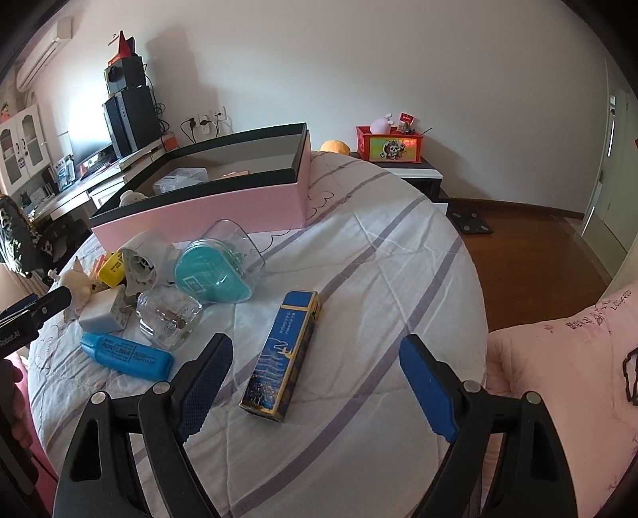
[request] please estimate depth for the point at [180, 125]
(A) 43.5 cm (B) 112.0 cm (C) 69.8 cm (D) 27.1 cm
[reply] (B) 112.0 cm
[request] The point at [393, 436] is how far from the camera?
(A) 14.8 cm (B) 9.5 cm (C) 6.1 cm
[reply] (B) 9.5 cm
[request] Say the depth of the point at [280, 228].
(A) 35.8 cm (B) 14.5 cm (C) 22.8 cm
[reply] (C) 22.8 cm
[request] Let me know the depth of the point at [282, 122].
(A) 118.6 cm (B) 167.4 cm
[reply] (A) 118.6 cm
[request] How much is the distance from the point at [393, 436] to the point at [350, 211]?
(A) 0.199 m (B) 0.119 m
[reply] (A) 0.199 m
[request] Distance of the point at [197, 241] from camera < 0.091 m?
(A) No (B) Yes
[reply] (A) No
